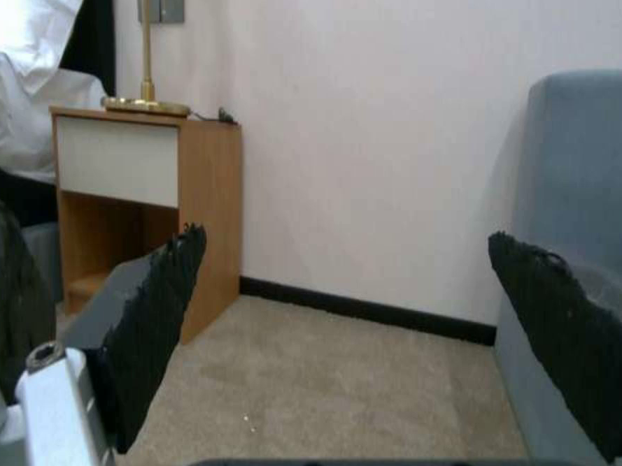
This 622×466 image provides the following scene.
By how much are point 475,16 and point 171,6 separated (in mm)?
951

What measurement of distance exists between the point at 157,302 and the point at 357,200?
0.995m

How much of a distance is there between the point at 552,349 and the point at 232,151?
1.046 meters

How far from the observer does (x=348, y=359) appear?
90.2 centimetres

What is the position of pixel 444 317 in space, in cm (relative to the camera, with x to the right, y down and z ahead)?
(40.9, 19.5, 103.1)

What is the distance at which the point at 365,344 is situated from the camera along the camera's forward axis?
0.968m

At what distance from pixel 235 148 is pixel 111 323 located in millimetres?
1045

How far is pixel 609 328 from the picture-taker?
0.075 metres

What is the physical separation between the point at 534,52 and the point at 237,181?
890 mm

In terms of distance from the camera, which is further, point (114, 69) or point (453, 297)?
point (114, 69)

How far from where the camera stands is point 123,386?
75mm

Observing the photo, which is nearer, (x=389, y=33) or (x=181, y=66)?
(x=389, y=33)

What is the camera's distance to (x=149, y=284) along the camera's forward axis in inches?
3.48

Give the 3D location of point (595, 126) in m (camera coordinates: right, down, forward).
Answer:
(0.633, -0.179, 0.744)

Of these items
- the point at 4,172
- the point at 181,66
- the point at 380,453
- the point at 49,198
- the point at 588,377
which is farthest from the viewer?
the point at 181,66

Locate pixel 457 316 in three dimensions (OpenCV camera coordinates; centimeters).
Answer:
(44.6, 19.2, 102.1)

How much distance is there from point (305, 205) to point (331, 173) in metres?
0.116

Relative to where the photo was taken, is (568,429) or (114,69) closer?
(568,429)

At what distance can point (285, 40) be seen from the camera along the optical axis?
1.067 m

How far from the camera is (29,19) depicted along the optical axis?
0.975 m

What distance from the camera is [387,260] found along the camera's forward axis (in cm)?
106.0

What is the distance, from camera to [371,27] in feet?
3.260

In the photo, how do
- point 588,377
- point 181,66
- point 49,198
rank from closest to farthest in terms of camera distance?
point 588,377 < point 49,198 < point 181,66
